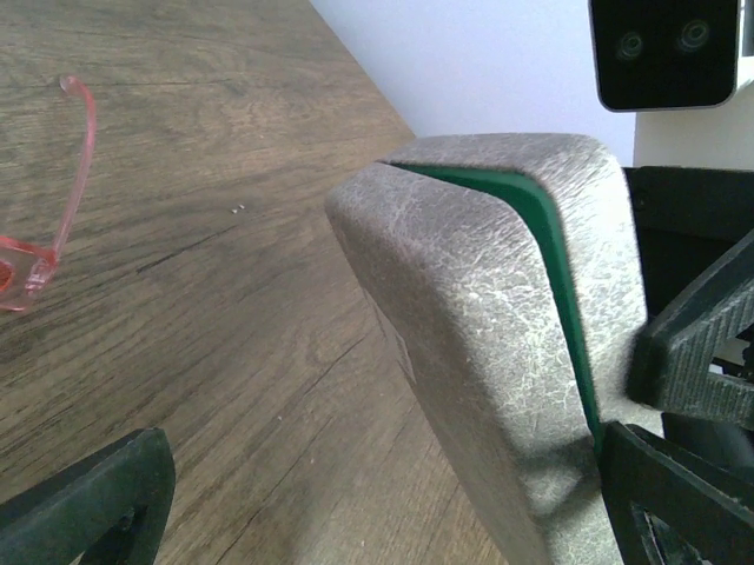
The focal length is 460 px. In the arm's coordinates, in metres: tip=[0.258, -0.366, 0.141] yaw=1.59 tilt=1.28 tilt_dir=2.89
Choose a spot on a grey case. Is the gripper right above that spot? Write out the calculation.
Grey case: pixel (445, 261)
Spot straight below the gripper: (384, 454)
Gap right in the picture ≈ -0.022 m, after correcting for the viewing angle (in raw pixels, the point is right of the landing spot)
Gap up in the picture ≈ 0.012 m
Picture right, in the arm's axes = (cos(yaw), sin(yaw)) = (cos(1.59), sin(1.59)) = (-0.019, 1.000)
Picture up, in the arm's axes = (-sin(yaw), cos(yaw)) = (-1.000, -0.019)
Move = gap right × picture right + gap up × picture up = -0.022 × (-0.019, 1.000) + 0.012 × (-1.000, -0.019) = (-0.012, -0.022) m
New position = tip + move = (0.258, -0.366) + (-0.012, -0.022) = (0.246, -0.388) m
Length of the move = √((-0.012)² + (-0.022)²) = 0.025 m
Lined up (within 0.02 m)? 0.025 ≥ 0.02, so no
